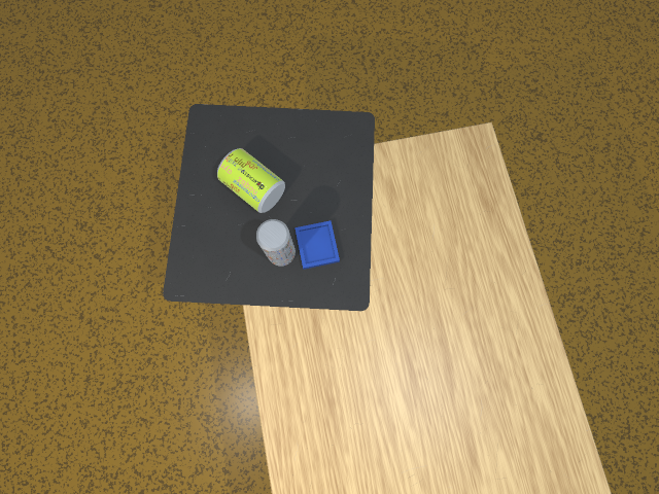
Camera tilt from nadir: 13 degrees
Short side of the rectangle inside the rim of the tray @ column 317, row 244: 5.6cm
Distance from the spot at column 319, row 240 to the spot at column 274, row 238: 14.8cm
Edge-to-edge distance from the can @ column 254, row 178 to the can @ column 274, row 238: 5.2cm
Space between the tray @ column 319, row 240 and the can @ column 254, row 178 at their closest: 6.2cm
